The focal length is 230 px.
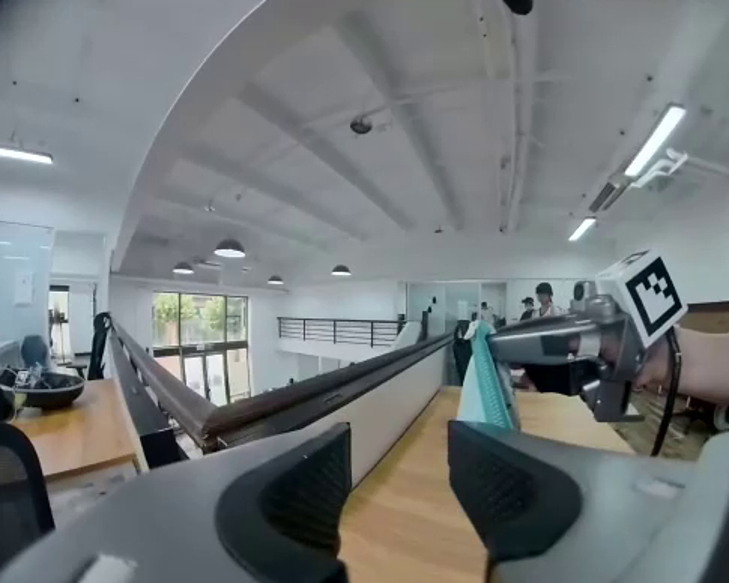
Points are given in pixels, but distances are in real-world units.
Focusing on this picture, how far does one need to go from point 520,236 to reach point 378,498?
258.23 inches

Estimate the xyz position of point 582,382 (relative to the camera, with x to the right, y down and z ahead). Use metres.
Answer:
(0.203, 0.082, 0.143)

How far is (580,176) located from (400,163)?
10.179 ft

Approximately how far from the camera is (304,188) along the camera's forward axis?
4634 millimetres

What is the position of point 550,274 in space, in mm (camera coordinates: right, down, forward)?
(4737, -573, 4680)

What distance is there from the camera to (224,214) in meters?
5.001

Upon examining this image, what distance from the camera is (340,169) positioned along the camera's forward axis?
3850mm

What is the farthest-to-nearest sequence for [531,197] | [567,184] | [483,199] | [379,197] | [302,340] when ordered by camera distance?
[302,340] → [379,197] → [483,199] → [531,197] → [567,184]

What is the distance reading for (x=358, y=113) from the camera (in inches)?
103.74

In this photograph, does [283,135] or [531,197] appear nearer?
[283,135]

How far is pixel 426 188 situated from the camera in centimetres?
438.6

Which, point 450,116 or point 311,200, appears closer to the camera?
point 450,116

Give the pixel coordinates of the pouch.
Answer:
(490,385)

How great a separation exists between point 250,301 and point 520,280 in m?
8.656

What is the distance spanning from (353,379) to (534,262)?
20.490 ft

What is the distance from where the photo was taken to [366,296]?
6994 mm

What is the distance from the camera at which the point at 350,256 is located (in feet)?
23.702

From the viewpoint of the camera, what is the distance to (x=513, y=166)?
8.688 ft
